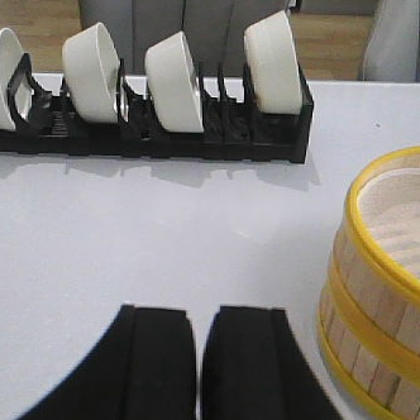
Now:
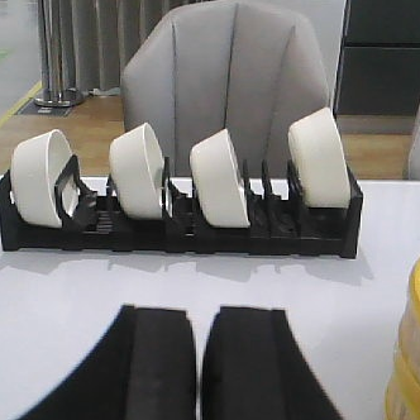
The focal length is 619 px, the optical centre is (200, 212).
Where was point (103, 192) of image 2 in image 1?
[57, 93]
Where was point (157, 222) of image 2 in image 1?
[112, 125]
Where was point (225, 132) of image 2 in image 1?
[181, 34]
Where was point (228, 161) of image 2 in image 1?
[183, 67]
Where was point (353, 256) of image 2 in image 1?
[302, 161]
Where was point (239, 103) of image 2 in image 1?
out of view
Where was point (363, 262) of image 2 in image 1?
[311, 167]
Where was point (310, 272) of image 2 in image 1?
[261, 178]
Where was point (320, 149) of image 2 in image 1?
[275, 56]
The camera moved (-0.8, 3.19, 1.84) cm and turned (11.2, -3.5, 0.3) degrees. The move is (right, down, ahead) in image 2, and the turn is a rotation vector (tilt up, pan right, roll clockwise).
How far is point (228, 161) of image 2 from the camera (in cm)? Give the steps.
Same point in image 1: (183, 67)
Lens distortion: small
With the camera's turn undone = (183, 67) rotated by (-11.2, 3.5, -0.3) degrees = (220, 191)
Disparity in y = 191 - 161 = 30 px
Pixels from centre = 191 - 212 = -21 px
Depth = (focal length · move down - pixels from centre · move ahead) / disparity = (619 · 3.19 - (-21) · 1.84) / 30 = (1974.61 - (-38.64)) / 30 = 2013.25 / 30 = 67.1 cm
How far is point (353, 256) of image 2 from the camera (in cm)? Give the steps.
Same point in image 1: (302, 161)
Lens distortion: small
With the camera's turn undone = (302, 161) rotated by (-11.2, 3.5, -0.3) degrees = (342, 282)
Disparity in y = 282 - 256 = 26 px
Pixels from centre = 282 - 212 = 70 px
Depth = (focal length · move down - pixels from centre · move ahead) / disparity = (619 · 3.19 - 70 · 1.84) / 26 = (1974.61 - 128.8) / 26 = 1845.81 / 26 = 71.0 cm
